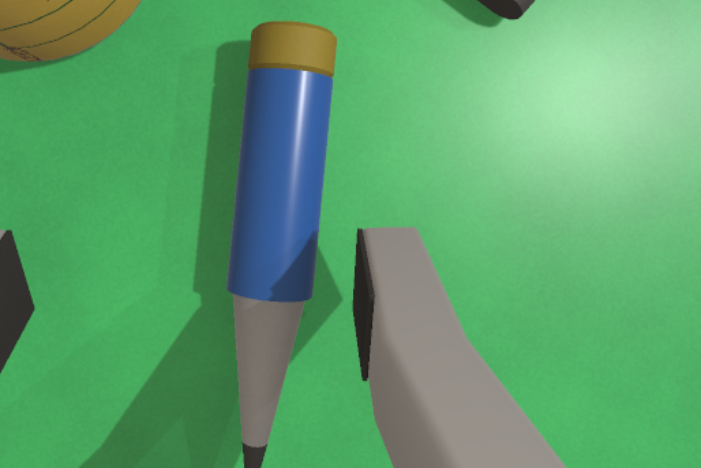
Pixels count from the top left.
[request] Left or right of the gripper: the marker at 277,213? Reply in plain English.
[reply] To grasp the marker at 277,213, the jaws have to slide right.
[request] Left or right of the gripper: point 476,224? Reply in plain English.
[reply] To grasp point 476,224, the jaws have to slide right.
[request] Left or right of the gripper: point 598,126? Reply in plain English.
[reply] To grasp point 598,126, the jaws have to slide right.
